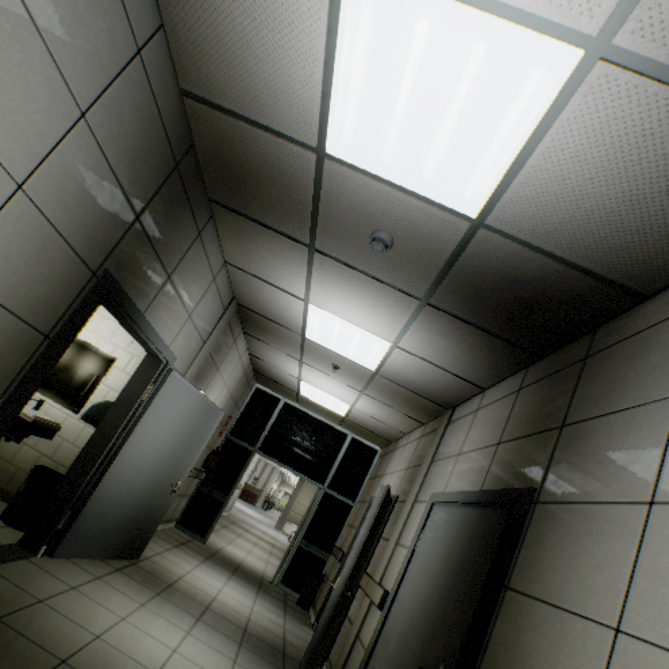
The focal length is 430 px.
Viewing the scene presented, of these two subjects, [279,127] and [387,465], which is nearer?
[279,127]

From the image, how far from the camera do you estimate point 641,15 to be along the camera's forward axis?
155 centimetres

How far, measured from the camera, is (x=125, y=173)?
2.60 meters

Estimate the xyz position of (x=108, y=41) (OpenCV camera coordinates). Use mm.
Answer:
(-1095, -1400, 2113)

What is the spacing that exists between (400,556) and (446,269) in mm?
2875

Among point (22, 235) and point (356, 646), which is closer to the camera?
point (22, 235)

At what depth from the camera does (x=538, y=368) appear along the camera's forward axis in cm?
346

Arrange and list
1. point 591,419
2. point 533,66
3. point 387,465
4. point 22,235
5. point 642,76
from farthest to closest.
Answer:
point 387,465, point 591,419, point 22,235, point 533,66, point 642,76

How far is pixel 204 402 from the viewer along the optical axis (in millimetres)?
5028

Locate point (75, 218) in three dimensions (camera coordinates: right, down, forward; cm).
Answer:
(-145, -64, 236)

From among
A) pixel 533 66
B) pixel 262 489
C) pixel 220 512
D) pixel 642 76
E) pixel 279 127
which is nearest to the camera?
pixel 642 76

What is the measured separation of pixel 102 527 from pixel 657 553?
4.43m

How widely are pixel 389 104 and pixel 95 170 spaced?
160cm

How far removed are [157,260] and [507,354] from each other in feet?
9.52

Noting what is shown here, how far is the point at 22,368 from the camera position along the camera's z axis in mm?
2430

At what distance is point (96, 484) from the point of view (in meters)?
3.83

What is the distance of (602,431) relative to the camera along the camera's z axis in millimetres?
2266

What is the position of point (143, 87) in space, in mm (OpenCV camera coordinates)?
(-1079, -1374, 2458)

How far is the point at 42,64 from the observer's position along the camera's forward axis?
1837 mm

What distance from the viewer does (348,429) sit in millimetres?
8851

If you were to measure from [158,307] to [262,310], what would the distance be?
68.2 inches

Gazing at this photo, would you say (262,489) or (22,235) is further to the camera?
(262,489)

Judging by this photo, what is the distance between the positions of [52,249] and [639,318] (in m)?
3.23
